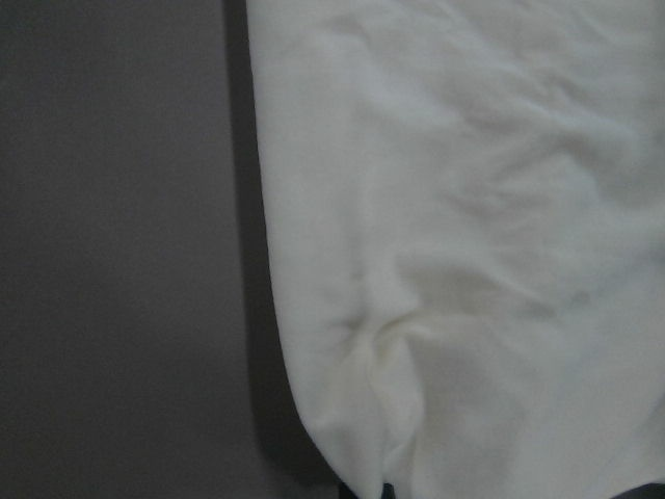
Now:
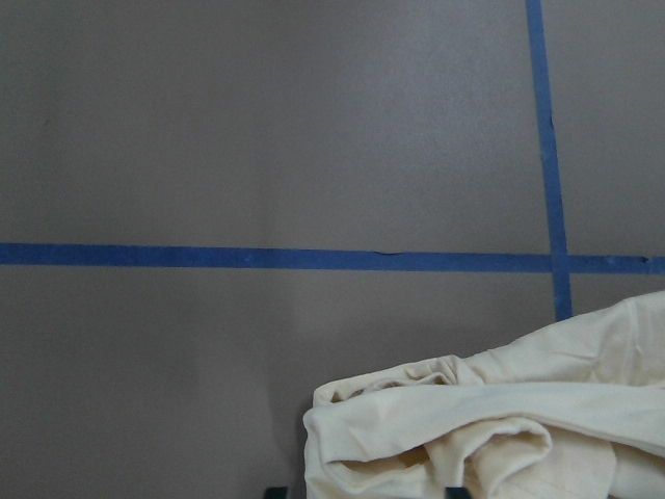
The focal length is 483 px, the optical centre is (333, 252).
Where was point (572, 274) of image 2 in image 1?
out of view
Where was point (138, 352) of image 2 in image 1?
out of view
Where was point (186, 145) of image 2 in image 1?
out of view
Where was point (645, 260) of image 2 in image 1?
out of view
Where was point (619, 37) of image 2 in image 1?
out of view
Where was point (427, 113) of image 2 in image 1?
out of view
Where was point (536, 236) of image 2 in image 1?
out of view
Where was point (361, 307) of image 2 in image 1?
out of view
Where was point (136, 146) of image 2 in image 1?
out of view
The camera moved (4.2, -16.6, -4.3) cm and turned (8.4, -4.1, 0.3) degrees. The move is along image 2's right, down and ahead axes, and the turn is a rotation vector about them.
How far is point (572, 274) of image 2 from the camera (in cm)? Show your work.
Match in image 1: out of view, so can't triangulate
Estimated depth ≈ 26.2 cm
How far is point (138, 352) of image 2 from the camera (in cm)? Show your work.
Match in image 1: out of view, so can't triangulate
Estimated depth ≈ 22.4 cm
